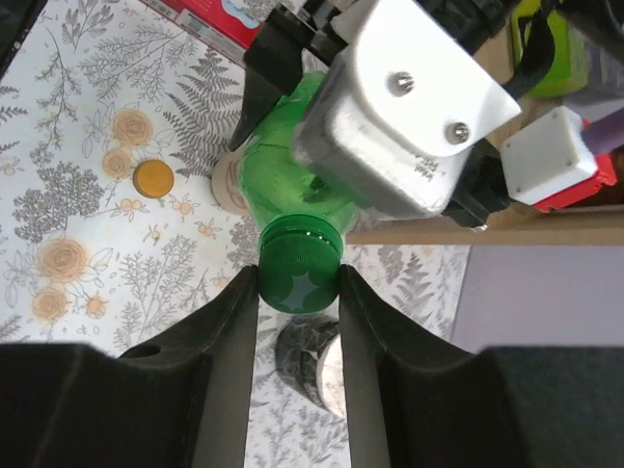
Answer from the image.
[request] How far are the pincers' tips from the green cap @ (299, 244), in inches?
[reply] 0.5in
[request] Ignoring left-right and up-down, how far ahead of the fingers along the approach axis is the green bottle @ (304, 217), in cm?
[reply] 1.8cm
